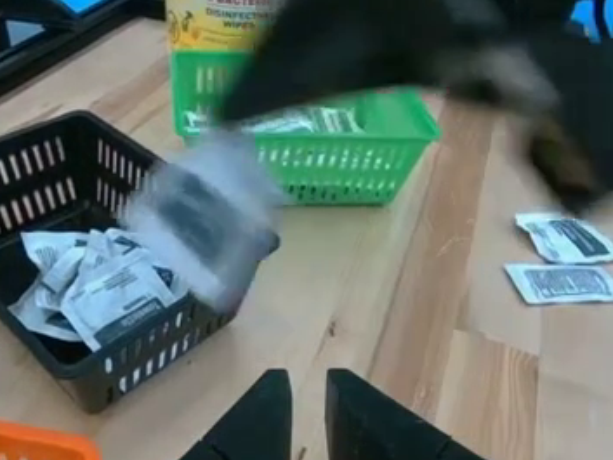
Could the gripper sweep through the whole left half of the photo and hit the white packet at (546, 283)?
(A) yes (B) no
B
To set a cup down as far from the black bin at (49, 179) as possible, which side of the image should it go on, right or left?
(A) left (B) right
B
